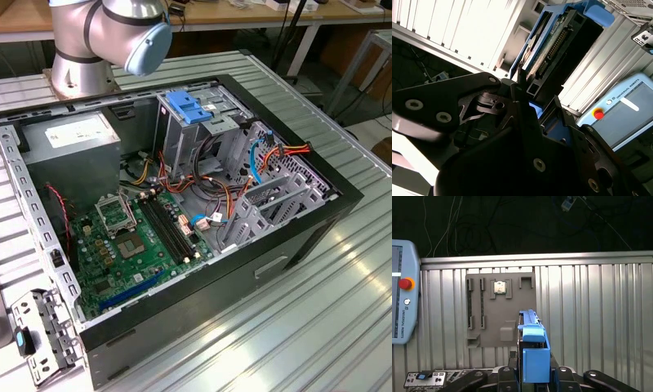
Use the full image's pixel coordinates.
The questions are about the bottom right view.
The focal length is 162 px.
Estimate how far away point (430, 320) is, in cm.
48.8
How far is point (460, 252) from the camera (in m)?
1.329
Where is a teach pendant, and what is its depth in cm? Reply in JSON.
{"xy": [402, 302], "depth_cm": 45.1}
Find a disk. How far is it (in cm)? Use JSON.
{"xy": [533, 348], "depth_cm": 12.0}
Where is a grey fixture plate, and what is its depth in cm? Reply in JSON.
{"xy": [500, 310], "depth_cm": 47.8}
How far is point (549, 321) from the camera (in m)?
0.485
